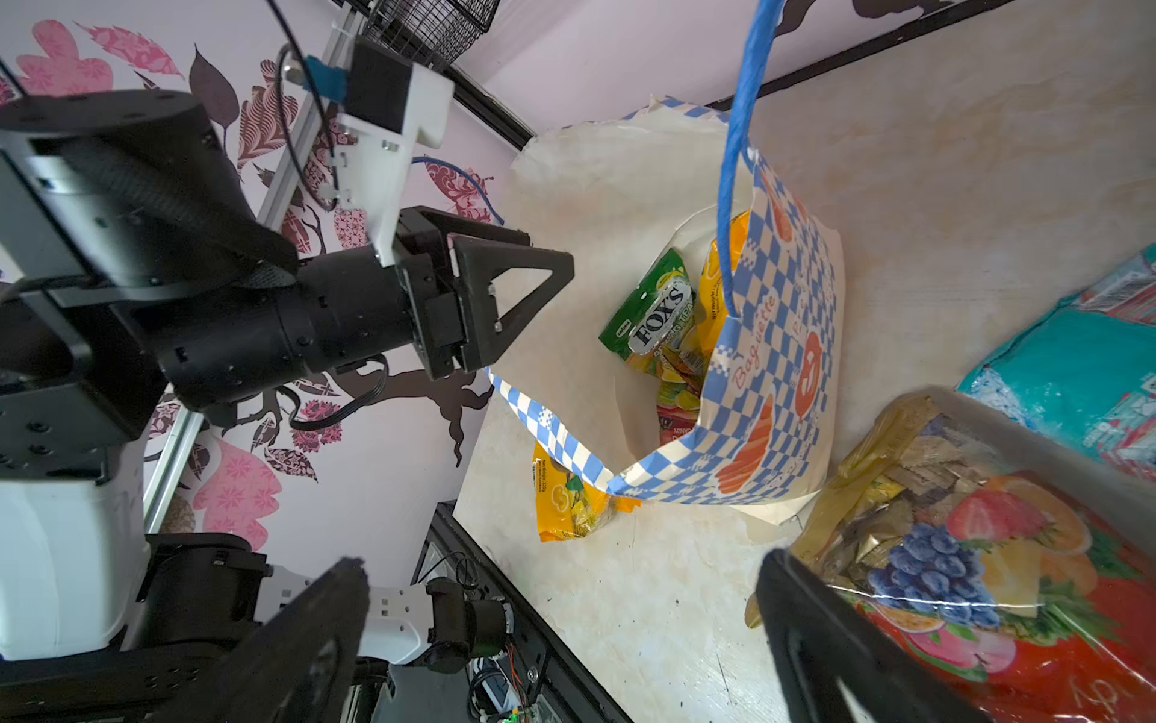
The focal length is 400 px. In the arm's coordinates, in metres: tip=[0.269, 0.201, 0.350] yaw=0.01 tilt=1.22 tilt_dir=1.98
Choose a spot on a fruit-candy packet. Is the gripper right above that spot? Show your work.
Fruit-candy packet: at (1001, 583)
Going straight down, the gripper lands at: (913, 620)
Offset right in the picture ~ 0.060 m
Offset up in the picture ~ 0.012 m
Picture right, in the arm's axes = (cos(yaw), sin(yaw)) = (cos(0.01), sin(0.01)) = (1.000, 0.010)
Picture up, in the arm's axes = (-sin(yaw), cos(yaw)) = (-0.010, 1.000)
Move = offset right * picture right + offset up * picture up = 0.060 * (1.000, 0.010) + 0.012 * (-0.010, 1.000) = (0.060, 0.013) m
Target = tip + move = (0.269, 0.201) + (0.060, 0.013) = (0.329, 0.214) m
Length of the move = sqrt(0.060**2 + 0.013**2) = 0.061 m
Lined up (within 0.02 m)? 0.061 >= 0.02, so no
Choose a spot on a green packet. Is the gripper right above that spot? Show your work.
Green packet: at (648, 329)
Going straight down, the gripper lands at: (913, 620)
Offset right in the picture ~ -0.144 m
Offset up in the picture ~ 0.279 m
Picture right, in the arm's axes = (cos(yaw), sin(yaw)) = (cos(0.01), sin(0.01)) = (1.000, 0.010)
Picture up, in the arm's axes = (-sin(yaw), cos(yaw)) = (-0.010, 1.000)
Move = offset right * picture right + offset up * picture up = -0.144 * (1.000, 0.010) + 0.279 * (-0.010, 1.000) = (-0.147, 0.278) m
Target = tip + move = (0.269, 0.201) + (-0.147, 0.278) = (0.122, 0.479) m
Length of the move = sqrt((-0.147)**2 + 0.278**2) = 0.314 m
Lined up (within 0.02 m)? 0.314 >= 0.02, so no
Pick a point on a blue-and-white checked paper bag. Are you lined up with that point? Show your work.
Blue-and-white checked paper bag: at (607, 184)
Going straight down, the gripper lands at: (913, 620)
Offset right in the picture ~ -0.087 m
Offset up in the picture ~ 0.359 m
Picture right, in the arm's axes = (cos(yaw), sin(yaw)) = (cos(0.01), sin(0.01)) = (1.000, 0.010)
Picture up, in the arm's axes = (-sin(yaw), cos(yaw)) = (-0.010, 1.000)
Move = offset right * picture right + offset up * picture up = -0.087 * (1.000, 0.010) + 0.359 * (-0.010, 1.000) = (-0.091, 0.358) m
Target = tip + move = (0.269, 0.201) + (-0.091, 0.358) = (0.178, 0.559) m
Length of the move = sqrt((-0.091)**2 + 0.358**2) = 0.369 m
Lined up (within 0.02 m)? 0.369 >= 0.02, so no
